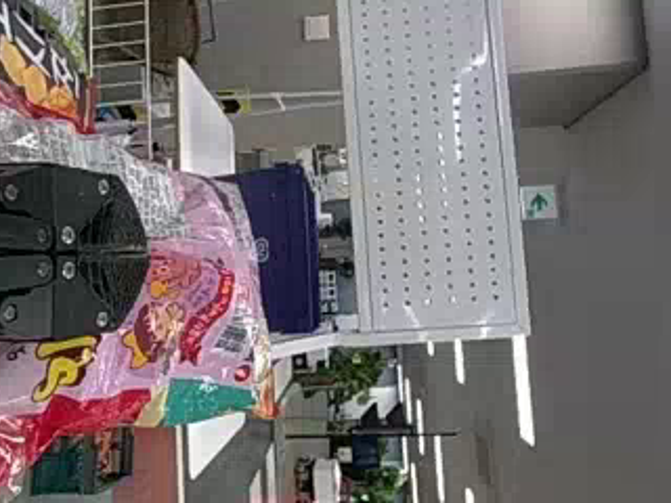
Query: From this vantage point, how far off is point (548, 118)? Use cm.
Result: Point (548, 118) sits about 283.8 cm away.
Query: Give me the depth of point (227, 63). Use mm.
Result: The camera is 2314 mm from point (227, 63).
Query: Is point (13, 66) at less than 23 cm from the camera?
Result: No.
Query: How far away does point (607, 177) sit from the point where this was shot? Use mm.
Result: Roughly 2582 mm.
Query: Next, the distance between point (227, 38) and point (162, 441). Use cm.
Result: The distance is about 215.3 cm.
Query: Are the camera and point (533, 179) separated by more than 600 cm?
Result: No.
